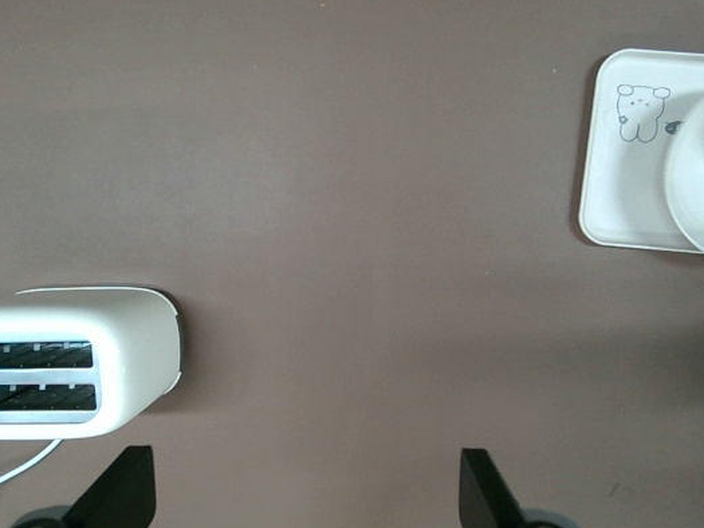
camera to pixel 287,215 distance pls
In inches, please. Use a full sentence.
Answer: Seen from the camera, pixel 287,215 lies at a depth of 24.6 inches.
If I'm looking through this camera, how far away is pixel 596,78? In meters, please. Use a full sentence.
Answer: The camera is separated from pixel 596,78 by 0.611 meters.
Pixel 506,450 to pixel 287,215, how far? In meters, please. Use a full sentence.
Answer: The estimated distance from pixel 287,215 to pixel 506,450 is 0.397 meters.
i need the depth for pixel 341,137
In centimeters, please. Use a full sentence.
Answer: The camera sees pixel 341,137 at a depth of 61.8 centimeters.
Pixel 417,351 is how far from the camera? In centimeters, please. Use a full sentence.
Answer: The camera sees pixel 417,351 at a depth of 63.4 centimeters.
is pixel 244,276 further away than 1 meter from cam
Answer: No.
